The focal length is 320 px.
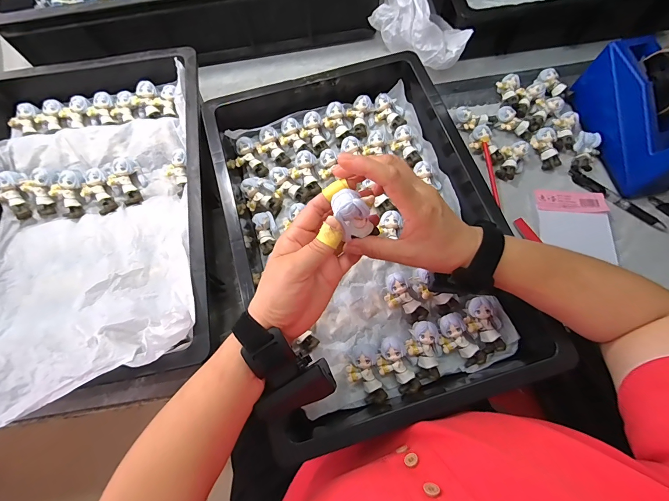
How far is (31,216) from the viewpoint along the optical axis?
1.485 ft

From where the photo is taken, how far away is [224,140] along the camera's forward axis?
474 millimetres

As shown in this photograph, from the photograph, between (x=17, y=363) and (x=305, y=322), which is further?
(x=17, y=363)

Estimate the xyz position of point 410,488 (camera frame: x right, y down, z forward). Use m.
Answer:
(0.056, 0.174, 0.237)

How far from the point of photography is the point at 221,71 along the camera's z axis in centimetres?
57.9

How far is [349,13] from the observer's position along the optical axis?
0.547m

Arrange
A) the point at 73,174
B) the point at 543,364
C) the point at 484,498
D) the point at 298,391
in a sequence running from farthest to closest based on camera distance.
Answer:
1. the point at 73,174
2. the point at 543,364
3. the point at 298,391
4. the point at 484,498

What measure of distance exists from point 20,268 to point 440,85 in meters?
0.670

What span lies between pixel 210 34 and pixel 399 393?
59.1 centimetres

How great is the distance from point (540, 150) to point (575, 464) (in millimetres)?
421

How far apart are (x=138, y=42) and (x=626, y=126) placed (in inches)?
28.20

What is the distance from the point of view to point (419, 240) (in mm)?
275

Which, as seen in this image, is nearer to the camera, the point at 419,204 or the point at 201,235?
the point at 419,204

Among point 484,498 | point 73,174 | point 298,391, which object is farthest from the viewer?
point 73,174

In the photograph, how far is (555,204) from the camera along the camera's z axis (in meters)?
0.449

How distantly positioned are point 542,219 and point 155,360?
1.639 ft

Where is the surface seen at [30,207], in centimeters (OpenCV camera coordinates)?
(-42.0, -5.9, 44.8)

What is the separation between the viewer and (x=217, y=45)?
0.530 meters

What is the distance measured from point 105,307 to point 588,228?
1.989 feet

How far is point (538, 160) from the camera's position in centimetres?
48.1

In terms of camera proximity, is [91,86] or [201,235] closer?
[201,235]

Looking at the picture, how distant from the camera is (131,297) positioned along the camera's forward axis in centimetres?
38.3

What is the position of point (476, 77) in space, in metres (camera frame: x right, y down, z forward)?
(0.241, -0.293, 0.550)
